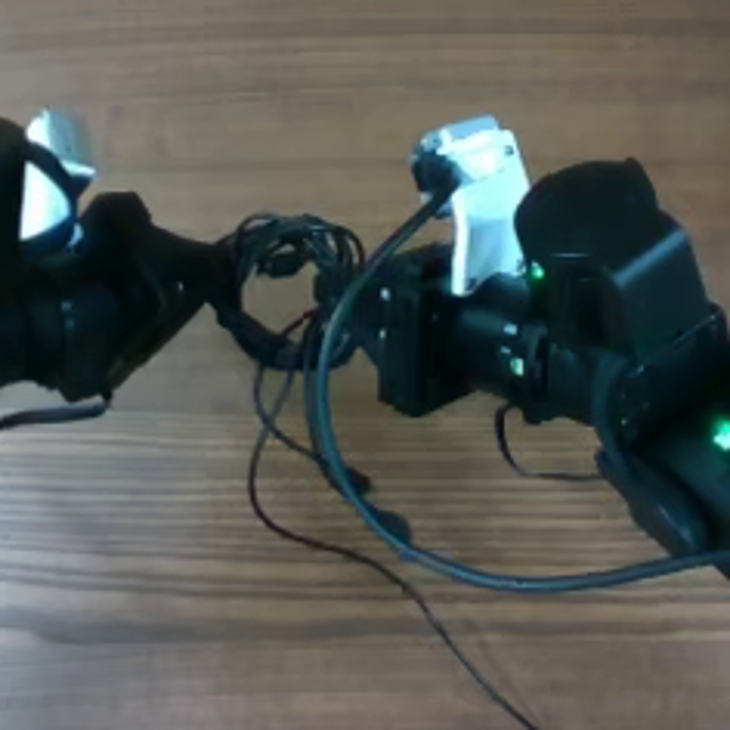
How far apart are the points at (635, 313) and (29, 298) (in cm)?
27.0
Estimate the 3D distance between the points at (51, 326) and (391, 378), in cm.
15.8
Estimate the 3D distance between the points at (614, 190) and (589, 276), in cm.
3.9
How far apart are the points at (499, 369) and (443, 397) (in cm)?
3.9
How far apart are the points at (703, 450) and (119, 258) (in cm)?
28.4
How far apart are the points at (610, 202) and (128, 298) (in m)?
0.238
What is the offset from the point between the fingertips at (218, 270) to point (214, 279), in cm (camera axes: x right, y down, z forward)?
-0.1, 0.5, -1.6
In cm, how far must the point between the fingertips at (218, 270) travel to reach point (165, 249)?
4.5
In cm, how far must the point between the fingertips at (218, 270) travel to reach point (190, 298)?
5.3
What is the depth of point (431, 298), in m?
0.639
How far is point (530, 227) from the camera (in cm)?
56.2
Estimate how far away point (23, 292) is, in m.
0.638
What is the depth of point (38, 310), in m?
0.640
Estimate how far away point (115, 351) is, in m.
0.685
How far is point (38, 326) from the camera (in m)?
0.639
